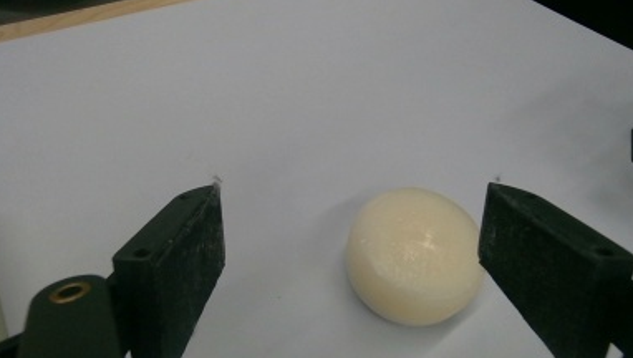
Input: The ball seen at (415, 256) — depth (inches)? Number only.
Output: 6.3
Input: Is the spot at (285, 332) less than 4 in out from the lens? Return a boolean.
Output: False
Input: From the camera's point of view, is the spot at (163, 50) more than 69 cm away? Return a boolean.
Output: False
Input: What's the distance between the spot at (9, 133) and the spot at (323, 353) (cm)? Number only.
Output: 24.6
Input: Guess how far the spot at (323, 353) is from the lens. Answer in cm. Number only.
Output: 16.4
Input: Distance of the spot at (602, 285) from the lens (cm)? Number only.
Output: 6.3
